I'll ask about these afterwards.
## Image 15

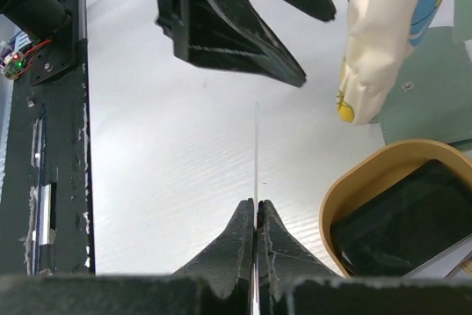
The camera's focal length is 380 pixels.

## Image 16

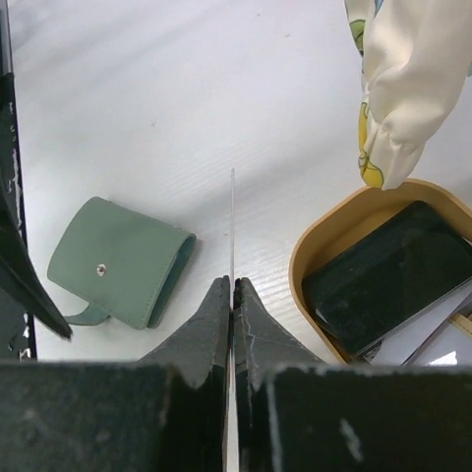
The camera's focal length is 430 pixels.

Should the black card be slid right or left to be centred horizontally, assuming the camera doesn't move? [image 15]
Left.
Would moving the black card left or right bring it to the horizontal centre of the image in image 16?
Left.
